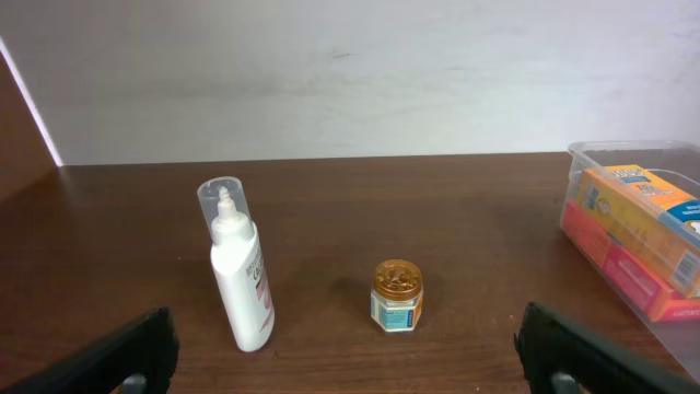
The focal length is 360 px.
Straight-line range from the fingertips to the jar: 19.2cm.
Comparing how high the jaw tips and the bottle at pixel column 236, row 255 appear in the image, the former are lower.
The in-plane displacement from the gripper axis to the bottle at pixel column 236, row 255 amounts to 7.7cm left and 6.8cm down.
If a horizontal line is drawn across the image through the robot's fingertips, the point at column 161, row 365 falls below it.
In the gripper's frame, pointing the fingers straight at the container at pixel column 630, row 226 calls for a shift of 24.7cm right and 8.7cm down.
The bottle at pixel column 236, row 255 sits 16.4cm from the gripper's fingertips.
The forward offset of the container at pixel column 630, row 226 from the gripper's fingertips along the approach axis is 19.9cm.
